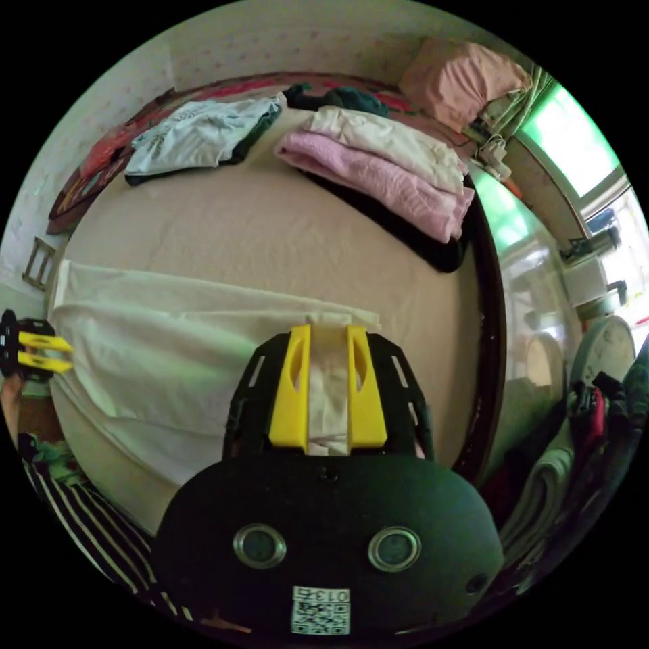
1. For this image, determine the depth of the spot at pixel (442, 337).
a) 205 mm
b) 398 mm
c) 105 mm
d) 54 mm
a
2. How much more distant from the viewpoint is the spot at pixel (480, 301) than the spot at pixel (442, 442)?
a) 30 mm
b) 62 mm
a
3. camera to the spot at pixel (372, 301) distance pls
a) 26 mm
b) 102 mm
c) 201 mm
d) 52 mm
c
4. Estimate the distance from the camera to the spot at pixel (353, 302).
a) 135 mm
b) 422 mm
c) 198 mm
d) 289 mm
c
